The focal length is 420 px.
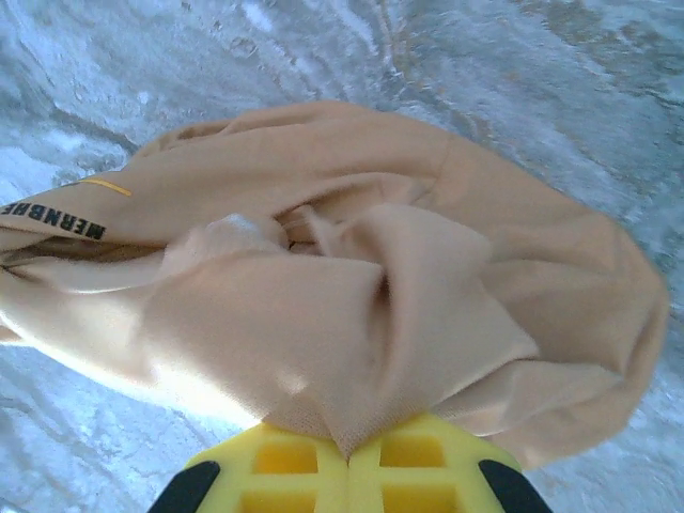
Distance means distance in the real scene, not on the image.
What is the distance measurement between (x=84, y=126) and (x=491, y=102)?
32.8cm

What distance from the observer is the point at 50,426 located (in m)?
0.346

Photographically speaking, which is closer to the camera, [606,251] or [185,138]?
[606,251]

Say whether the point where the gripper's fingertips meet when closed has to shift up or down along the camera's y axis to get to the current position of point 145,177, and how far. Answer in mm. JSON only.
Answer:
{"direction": "up", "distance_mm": 79}

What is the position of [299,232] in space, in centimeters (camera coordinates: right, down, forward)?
(-2.6, -1.5, 24.9)

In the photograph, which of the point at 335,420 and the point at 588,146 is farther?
the point at 588,146

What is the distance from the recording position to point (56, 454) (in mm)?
345

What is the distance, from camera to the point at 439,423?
0.245 ft

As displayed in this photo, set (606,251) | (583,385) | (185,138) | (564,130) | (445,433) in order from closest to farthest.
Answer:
(445,433)
(583,385)
(606,251)
(564,130)
(185,138)

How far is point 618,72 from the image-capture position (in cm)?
27.5

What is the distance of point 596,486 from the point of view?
0.269 metres

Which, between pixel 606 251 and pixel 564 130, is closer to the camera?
pixel 606 251

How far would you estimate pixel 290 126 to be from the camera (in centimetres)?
27.4

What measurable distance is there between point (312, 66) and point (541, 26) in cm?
16.3

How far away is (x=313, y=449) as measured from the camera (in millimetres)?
69

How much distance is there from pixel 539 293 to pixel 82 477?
0.378 meters

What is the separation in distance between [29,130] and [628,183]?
1.556 feet

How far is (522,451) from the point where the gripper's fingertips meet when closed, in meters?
0.196

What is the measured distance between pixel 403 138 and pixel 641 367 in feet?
0.674

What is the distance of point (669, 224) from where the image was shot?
26.6 cm

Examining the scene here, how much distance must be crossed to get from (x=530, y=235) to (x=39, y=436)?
1.371 ft

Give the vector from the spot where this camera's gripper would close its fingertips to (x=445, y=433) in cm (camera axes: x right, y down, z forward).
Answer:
(1.6, -0.5, -2.2)

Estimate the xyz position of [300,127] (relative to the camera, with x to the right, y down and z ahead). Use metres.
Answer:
(-0.028, -0.085, 0.273)

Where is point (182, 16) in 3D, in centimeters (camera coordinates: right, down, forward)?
(-13.1, -19.6, 33.6)

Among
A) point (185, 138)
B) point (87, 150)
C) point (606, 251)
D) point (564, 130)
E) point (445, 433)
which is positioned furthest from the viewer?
point (87, 150)

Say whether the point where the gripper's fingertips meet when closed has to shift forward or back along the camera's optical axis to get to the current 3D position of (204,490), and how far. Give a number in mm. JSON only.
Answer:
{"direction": "back", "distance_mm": 36}

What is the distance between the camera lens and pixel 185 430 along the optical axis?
1.062 ft
